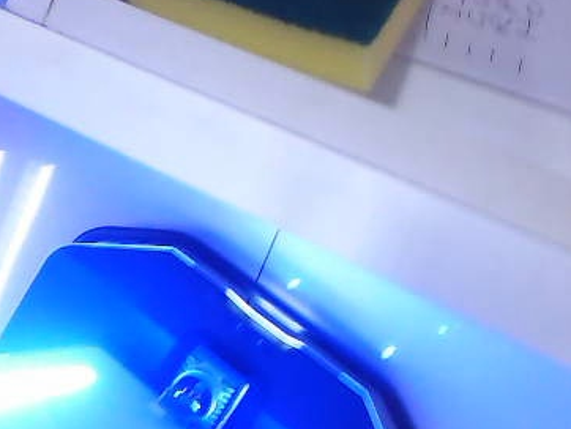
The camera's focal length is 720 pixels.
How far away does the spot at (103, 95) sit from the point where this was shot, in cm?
I'd estimate 16.6 cm.
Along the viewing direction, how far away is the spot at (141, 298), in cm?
That's 84.0 cm.
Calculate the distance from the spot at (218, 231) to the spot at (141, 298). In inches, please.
I'd say 5.5 in.
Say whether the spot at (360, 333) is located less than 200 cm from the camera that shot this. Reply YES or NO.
YES
